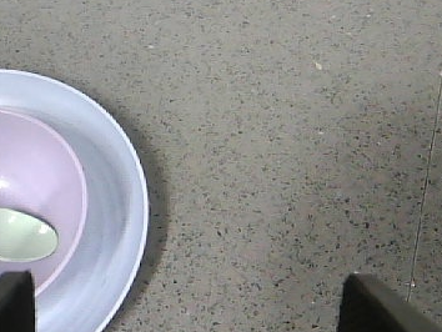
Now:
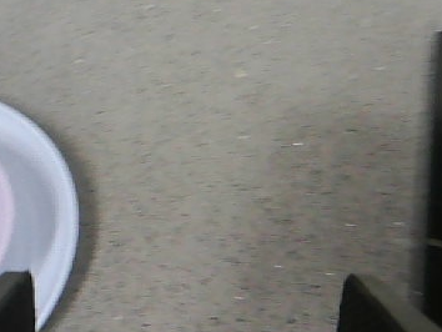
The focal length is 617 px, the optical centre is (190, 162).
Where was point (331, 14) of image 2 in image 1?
[417, 5]
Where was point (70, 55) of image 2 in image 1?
[143, 40]
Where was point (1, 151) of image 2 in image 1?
[74, 137]
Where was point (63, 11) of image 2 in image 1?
out of view
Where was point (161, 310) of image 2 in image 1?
[232, 309]
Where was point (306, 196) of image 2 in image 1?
[387, 198]
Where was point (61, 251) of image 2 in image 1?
[133, 242]
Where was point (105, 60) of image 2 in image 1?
[179, 47]
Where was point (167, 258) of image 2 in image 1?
[239, 256]
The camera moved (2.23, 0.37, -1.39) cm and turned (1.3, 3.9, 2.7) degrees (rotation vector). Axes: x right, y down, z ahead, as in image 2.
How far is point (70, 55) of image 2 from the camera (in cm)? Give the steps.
Match in image 1: (143, 40)
Lens distortion: small
With the camera's turn undone = (143, 40) rotated by (-1.3, -3.9, -2.7) degrees = (95, 57)
Shift in x = 95 - 70 = 25 px
Pixels from centre = 95 - 190 = -95 px
Depth = (focal length * move right - pixels from centre * move ahead) / shift = (617 * 2.23 - (-95) * (-1.39)) / 25 = (1375.91 - 132.05) / 25 = 1243.86 / 25 = 49.8 cm
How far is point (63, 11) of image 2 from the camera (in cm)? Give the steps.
Match in image 1: out of view, so can't triangulate
Depth: about 52.2 cm
